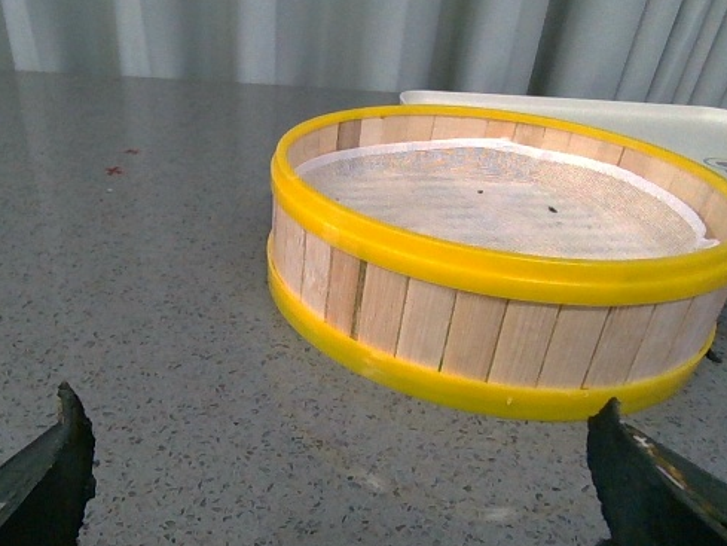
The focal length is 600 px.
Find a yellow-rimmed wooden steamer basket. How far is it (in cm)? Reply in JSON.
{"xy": [469, 326], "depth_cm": 21.3}
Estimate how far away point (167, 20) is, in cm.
69.6
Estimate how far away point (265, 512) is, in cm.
18.6
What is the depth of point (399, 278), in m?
0.22
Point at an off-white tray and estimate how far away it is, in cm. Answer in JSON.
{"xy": [717, 137], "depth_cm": 61.8}
